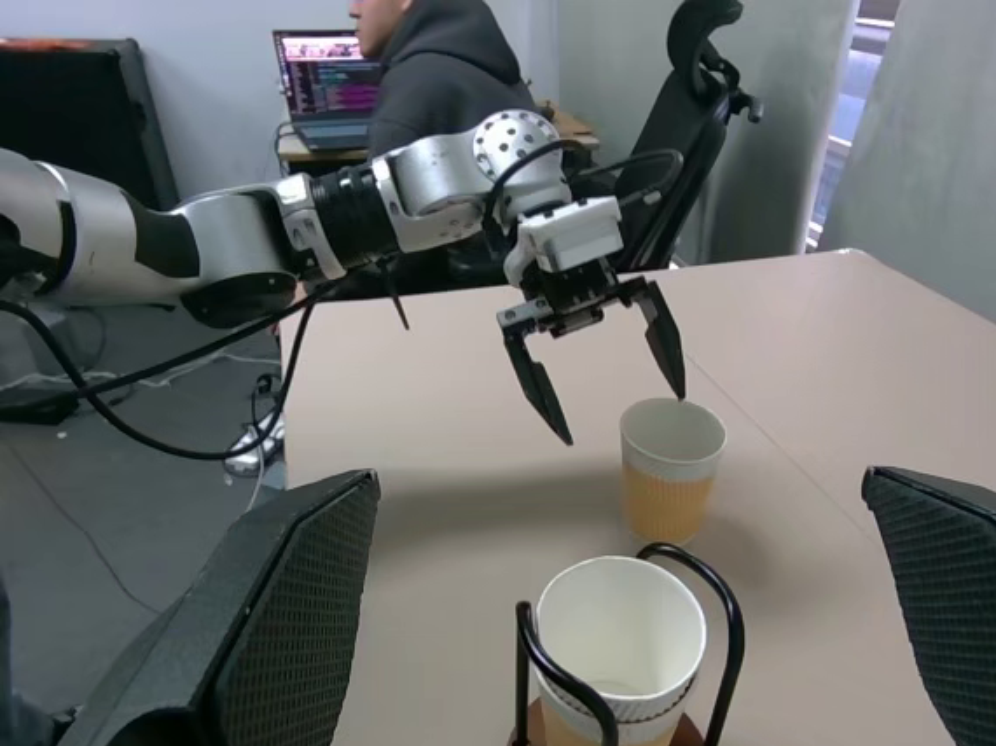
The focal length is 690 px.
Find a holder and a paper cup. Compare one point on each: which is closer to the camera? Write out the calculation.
Holder: pixel (530, 647), depth ≈ 25.7 cm
Paper cup: pixel (673, 441), depth ≈ 47.0 cm
Compare the depths: 25.7 < 47.0
Closer to the camera: holder
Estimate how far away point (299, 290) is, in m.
0.45
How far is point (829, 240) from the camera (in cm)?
117.2
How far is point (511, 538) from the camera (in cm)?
46.7
